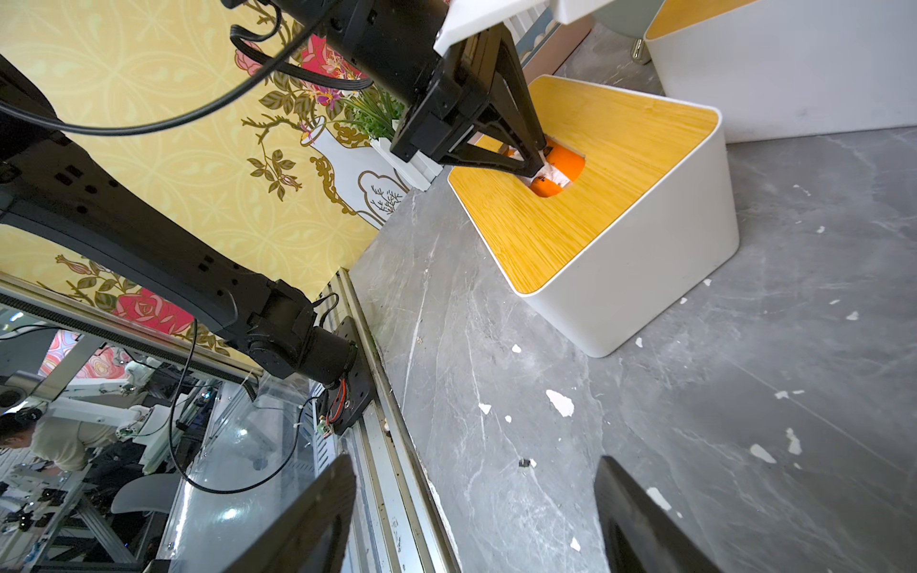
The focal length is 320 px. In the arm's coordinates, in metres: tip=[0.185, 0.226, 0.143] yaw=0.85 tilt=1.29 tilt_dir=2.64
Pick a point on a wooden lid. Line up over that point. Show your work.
Wooden lid: at (632, 132)
Going straight down, the gripper lands at: (620, 536)
Error right in the image ≈ 0.088 m
Error up in the image ≈ 0.164 m
Image right, in the arm's axes = (cos(yaw), sin(yaw)) = (cos(0.85), sin(0.85)) = (0.660, 0.751)
Image up, in the arm's axes = (-sin(yaw), cos(yaw)) = (-0.751, 0.660)
Move = error right · image right + error up · image up = 0.088 · (0.660, 0.751) + 0.164 · (-0.751, 0.660) = (-0.065, 0.174) m
Target = tip + move = (0.185, 0.226) + (-0.065, 0.174) = (0.120, 0.400) m
Distance to move = √((-0.065)² + 0.174²) = 0.186 m
Lined up before the move (within 0.02 m)? 0.186 ≥ 0.02, so no
